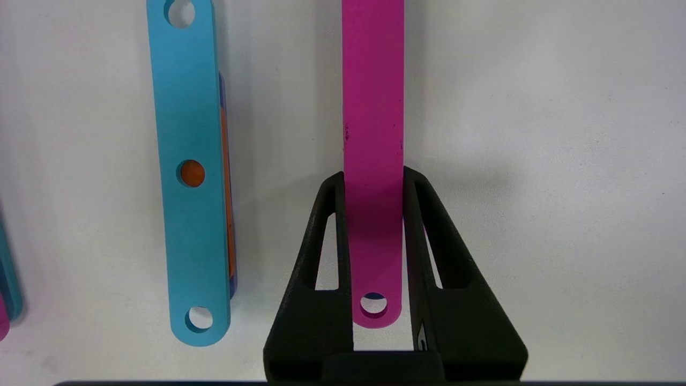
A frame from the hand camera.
- further back: the spot at [347, 324] or the spot at [263, 158]: The spot at [263, 158].
- the spot at [648, 35] depth estimate: 0.124 meters.
- depth to the pink strip at pixel [372, 107]: 0.150 meters.
- depth of the spot at [163, 337]: 0.134 meters.
- the spot at [404, 137] depth estimate: 0.126 meters.
